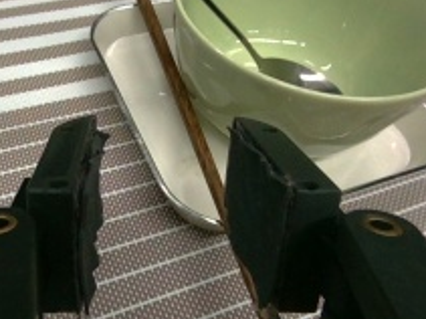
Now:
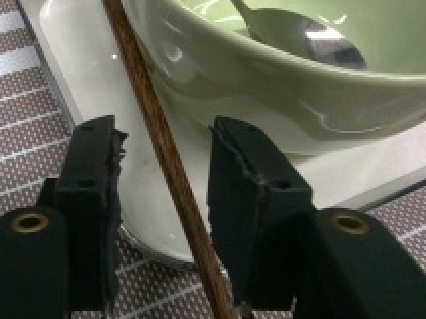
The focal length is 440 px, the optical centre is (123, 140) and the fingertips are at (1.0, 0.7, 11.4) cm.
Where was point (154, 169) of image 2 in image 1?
[191, 165]
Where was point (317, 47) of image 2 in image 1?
[308, 85]
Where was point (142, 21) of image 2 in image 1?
[187, 61]
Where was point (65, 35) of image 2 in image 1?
[124, 70]
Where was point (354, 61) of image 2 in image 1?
[335, 96]
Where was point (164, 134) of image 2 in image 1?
[201, 139]
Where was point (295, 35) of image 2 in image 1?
[293, 76]
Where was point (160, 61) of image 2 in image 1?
[200, 89]
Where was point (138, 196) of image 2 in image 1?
[178, 185]
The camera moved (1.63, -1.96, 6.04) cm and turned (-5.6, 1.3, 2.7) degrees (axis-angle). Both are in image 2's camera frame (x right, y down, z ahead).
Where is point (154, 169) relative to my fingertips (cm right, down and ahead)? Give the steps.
Match in image 1: (191, 165)
Lens distortion: small
Without the rotation = (191, 165) rotated by (5.6, -1.3, -2.7) degrees = (181, 119)
Shift in y = 119 - 169 = -50 px
Pixels from centre = 119 - 140 = -21 px
Depth = (focal length × move down - pixels from centre × move ahead) / shift = (440 × (-1.96) - (-21) × 6.04) / (-50) = (-862.4 - (-126.84)) / (-50) = -735.56 / (-50) = 14.7 cm
Right of the camera = (x - centre x) × depth / focal length = (154 - 123) × 14.7 / 440 = 1.0 cm
Down from the camera = (y - centre y) × depth / focal length = (169 - 140) × 14.7 / 440 = 1.0 cm
Offset = (right, down, depth) - fingertips = (1.0, 1.0, 14.7) - (1.0, 0.7, 11.4) = (0.0, 0.3, 3.3) cm
Between the fingers? no
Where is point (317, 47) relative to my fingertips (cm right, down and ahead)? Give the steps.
Match in image 1: (308, 85)
Lens distortion: small
Without the rotation = (308, 85) rotated by (5.6, -1.3, -2.7) degrees = (296, 33)
Shift in x = 296 - 317 = -21 px
Pixels from centre = 296 - 123 = 173 px
Depth = (focal length × move right - pixels from centre × move ahead) / shift = (440 × 1.63 - 173 × 6.04) / (-21) = (717.2 - 1044.92) / (-21) = -327.72 / (-21) = 15.6 cm
Right of the camera = (x - centre x) × depth / focal length = (317 - 123) × 15.6 / 440 = 6.9 cm
Down from the camera = (y - centre y) × depth / focal length = (47 - 140) × 15.6 / 440 = -3.3 cm
Offset = (right, down, depth) - fingertips = (6.9, -3.3, 15.6) - (1.0, 0.7, 11.4) = (5.9, -4.0, 4.2) cm
Between the fingers? no
